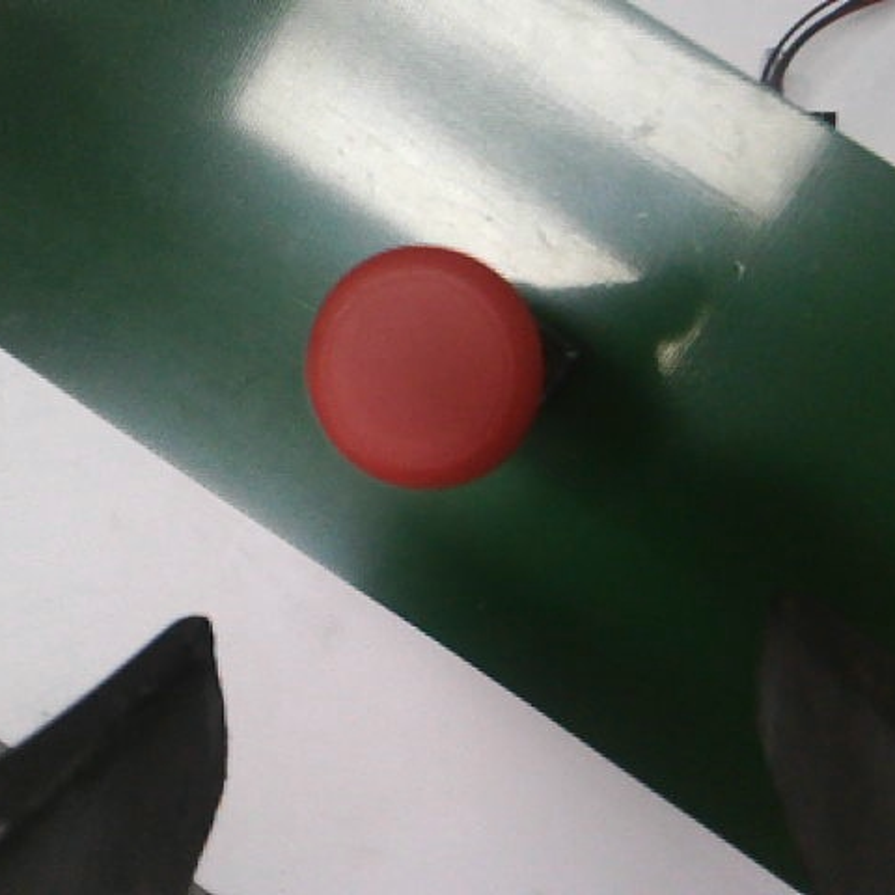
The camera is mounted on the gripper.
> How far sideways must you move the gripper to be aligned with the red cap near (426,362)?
Left by 10 mm
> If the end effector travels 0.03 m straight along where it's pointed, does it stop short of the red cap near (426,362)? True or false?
False
